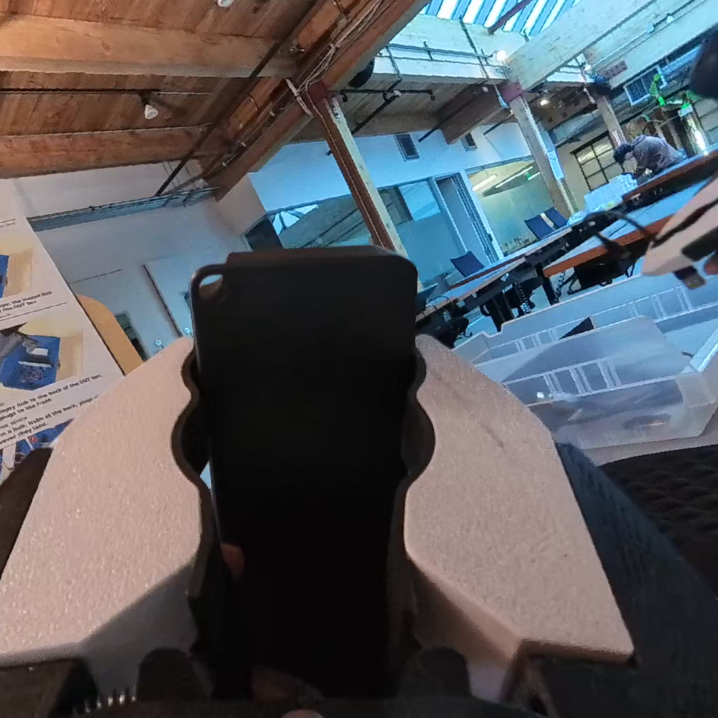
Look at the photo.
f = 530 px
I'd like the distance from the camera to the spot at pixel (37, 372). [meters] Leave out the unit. 0.541
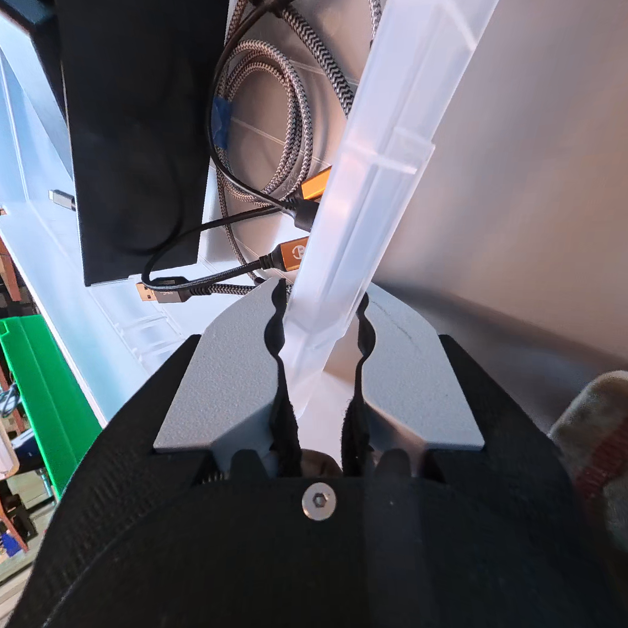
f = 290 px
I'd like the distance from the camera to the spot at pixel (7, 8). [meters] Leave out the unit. 0.123
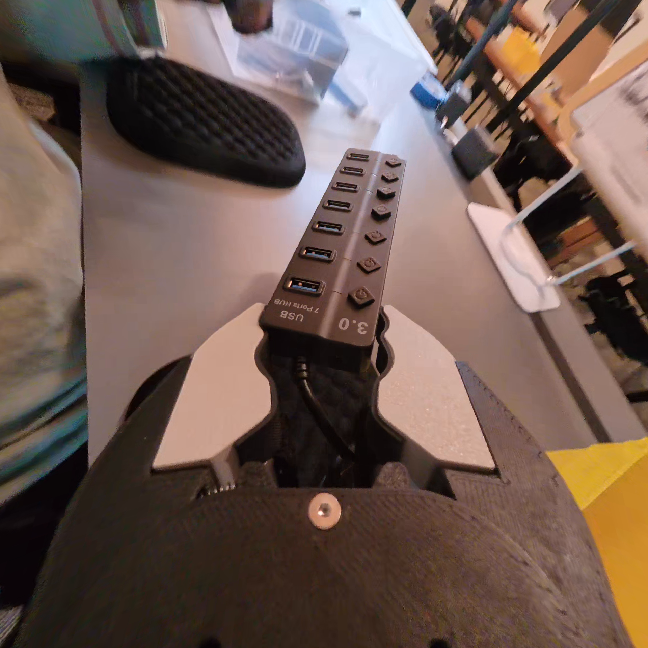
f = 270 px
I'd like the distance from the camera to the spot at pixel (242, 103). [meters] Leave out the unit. 0.295
